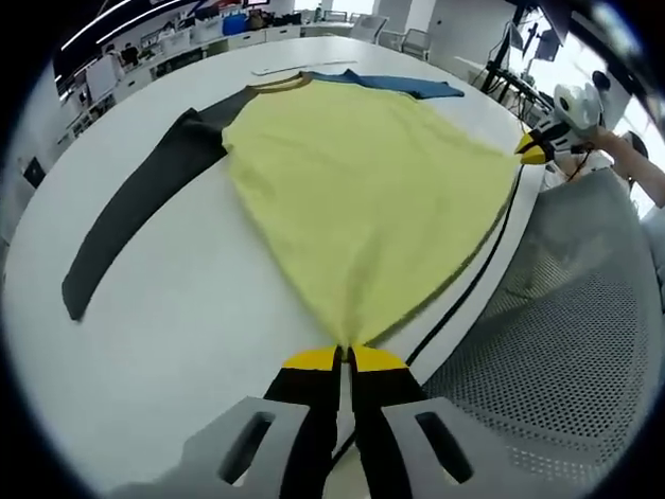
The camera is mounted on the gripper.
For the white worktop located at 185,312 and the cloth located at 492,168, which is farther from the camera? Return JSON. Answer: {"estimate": "cloth"}
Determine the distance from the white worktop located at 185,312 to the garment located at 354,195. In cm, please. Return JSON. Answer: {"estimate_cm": 17.1}
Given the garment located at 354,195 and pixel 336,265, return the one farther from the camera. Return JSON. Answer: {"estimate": "garment located at 354,195"}
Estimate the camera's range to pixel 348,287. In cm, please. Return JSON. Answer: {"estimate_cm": 15.1}
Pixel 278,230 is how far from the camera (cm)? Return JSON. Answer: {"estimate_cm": 17.1}
